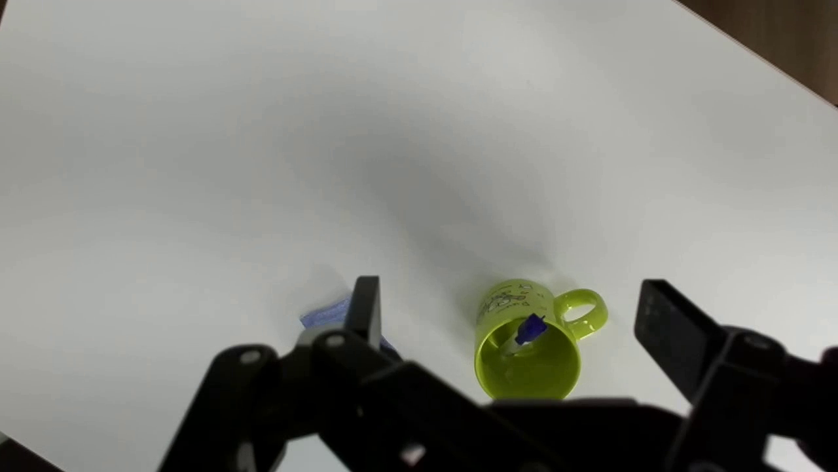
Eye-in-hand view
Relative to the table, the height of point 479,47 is zero inches.
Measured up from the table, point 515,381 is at two inches.
